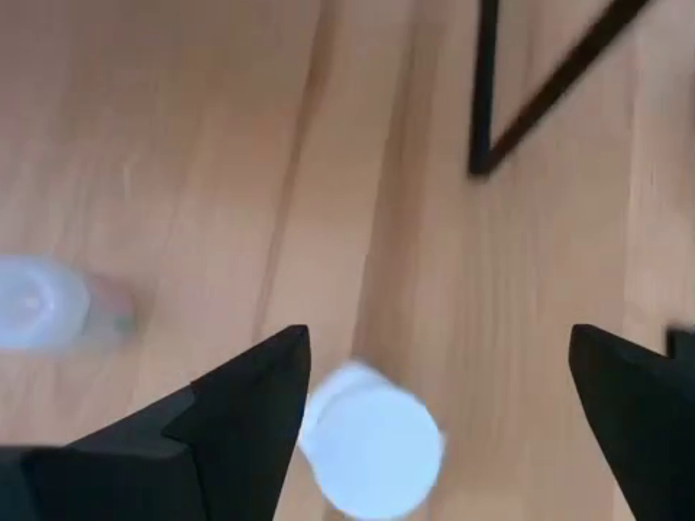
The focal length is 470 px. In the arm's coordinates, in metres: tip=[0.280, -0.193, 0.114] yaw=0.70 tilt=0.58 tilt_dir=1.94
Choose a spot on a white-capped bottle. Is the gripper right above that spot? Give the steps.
White-capped bottle: pixel (368, 443)
Spot straight below the gripper: (364, 353)
Gap right in the image ≈ -0.010 m
Gap up in the image ≈ -0.028 m
Image right, in the arm's axes = (cos(yaw), sin(yaw)) = (cos(0.70), sin(0.70)) = (0.765, 0.644)
Image up, in the arm's axes = (-sin(yaw), cos(yaw)) = (-0.644, 0.765)
Move = gap right × image right + gap up × image up = -0.010 × (0.765, 0.644) + (-0.028) × (-0.644, 0.765) = (0.010, -0.028) m
Goal = tip + move = (0.280, -0.193) + (0.010, -0.028) = (0.290, -0.221) m
Distance to move = √(0.010² + (-0.028)²) = 0.030 m
Lined up (within 0.02 m)? 0.030 ≥ 0.02, so no
